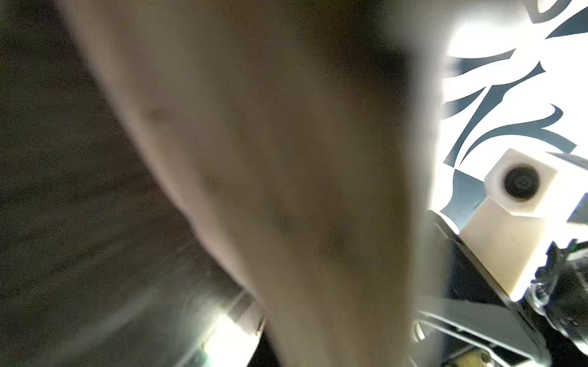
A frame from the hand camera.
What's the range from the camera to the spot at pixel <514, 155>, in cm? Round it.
Maybe 12 centimeters.
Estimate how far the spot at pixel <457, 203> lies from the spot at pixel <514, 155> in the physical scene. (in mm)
Roughly 451 millimeters.
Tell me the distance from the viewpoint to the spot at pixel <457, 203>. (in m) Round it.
Its depth is about 0.49 meters.
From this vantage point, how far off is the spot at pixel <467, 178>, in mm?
Depth: 465 millimeters.
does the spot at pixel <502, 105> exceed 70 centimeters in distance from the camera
No.
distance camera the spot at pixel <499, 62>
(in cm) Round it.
38 centimeters, roughly.
